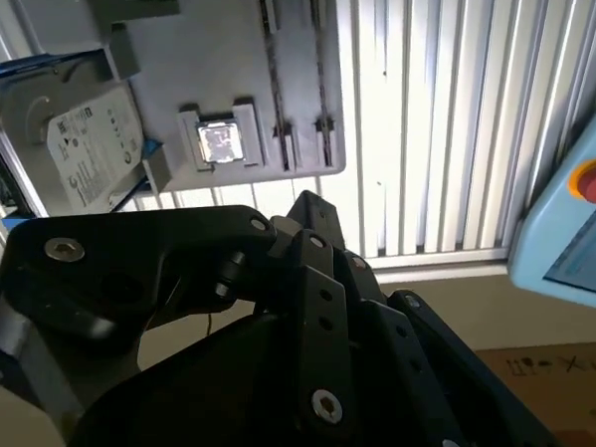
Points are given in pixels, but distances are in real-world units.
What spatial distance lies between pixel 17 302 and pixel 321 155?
0.918ft

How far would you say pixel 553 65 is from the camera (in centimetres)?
31.3

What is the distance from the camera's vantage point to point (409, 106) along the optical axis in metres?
0.333

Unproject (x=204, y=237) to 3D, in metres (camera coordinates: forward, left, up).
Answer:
(0.096, 0.023, -0.003)

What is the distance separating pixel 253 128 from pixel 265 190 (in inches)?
2.67

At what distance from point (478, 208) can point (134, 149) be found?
1.040ft

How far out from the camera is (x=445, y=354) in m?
0.098

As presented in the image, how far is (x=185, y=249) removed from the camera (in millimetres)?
91

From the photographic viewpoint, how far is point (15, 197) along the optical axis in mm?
211

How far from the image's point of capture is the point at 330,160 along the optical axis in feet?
1.059

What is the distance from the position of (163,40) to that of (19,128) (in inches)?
5.56

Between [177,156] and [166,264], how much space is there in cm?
28.4

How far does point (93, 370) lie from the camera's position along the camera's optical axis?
6.6 cm

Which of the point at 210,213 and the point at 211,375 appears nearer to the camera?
the point at 211,375

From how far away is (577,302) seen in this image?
0.393 meters

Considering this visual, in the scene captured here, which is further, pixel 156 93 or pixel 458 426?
pixel 156 93

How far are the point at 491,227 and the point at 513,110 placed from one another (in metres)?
0.117

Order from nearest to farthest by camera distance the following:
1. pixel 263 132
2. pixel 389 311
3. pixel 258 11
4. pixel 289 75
pixel 389 311, pixel 258 11, pixel 289 75, pixel 263 132

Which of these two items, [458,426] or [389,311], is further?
[389,311]

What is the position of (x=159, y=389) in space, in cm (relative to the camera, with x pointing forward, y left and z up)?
(6.1, 2.2, -2.6)

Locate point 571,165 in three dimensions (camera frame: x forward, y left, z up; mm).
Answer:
(324, -228, 48)

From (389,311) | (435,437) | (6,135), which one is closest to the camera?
(435,437)

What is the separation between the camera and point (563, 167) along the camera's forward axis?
32.9cm
